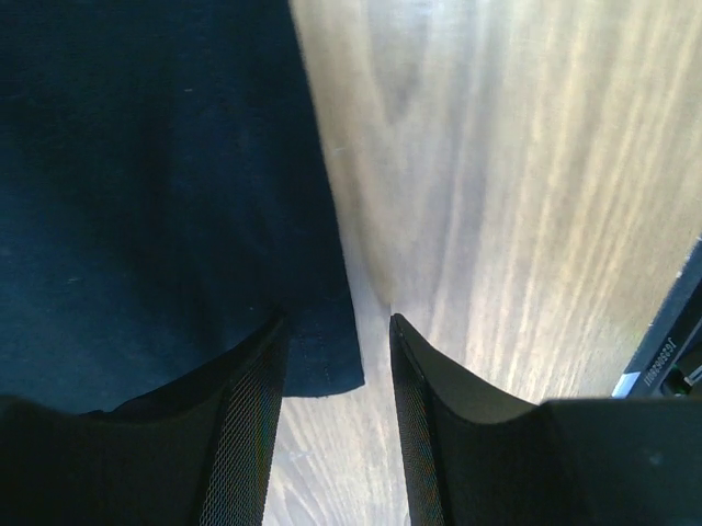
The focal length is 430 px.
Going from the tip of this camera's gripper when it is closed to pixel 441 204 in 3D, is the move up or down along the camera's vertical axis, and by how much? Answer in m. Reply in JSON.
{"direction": "up", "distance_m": 0.036}

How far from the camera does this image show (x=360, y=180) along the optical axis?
12.3cm

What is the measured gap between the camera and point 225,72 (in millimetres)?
99

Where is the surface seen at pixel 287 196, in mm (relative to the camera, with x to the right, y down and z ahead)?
(-19, -21, 122)

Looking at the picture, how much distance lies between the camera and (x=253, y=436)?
9.7 centimetres

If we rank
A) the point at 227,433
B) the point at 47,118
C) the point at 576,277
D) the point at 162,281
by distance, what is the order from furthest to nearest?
the point at 576,277 > the point at 162,281 > the point at 47,118 > the point at 227,433

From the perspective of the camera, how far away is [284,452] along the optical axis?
213 mm

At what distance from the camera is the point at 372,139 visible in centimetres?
11.6

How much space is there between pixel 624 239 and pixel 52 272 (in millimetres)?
190

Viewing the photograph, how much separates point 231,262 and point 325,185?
0.039 m

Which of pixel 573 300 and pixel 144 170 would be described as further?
pixel 573 300

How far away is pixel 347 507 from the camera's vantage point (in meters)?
0.269

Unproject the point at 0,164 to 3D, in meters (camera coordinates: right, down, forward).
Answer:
(-0.087, -0.026, 0.104)

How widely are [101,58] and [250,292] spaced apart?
0.076 m

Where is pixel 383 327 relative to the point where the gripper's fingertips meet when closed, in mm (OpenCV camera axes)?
(17, 6, 15)

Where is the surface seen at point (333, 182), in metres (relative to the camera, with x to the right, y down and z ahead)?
(-0.006, -0.025, 0.122)

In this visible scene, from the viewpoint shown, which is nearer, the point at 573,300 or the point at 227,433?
the point at 227,433

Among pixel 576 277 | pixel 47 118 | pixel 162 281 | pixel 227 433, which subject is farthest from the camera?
pixel 576 277

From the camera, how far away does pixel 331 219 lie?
5.10 inches

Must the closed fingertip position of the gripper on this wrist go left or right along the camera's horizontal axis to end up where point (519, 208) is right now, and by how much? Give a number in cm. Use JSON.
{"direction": "right", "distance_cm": 5.9}

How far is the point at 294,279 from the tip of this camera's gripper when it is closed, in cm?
2.0

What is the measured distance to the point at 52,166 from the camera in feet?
0.349

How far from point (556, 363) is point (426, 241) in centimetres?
10.6

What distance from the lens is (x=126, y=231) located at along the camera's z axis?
0.398 ft

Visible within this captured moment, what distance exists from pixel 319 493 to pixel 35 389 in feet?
0.531

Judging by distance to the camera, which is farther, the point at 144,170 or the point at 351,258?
the point at 351,258
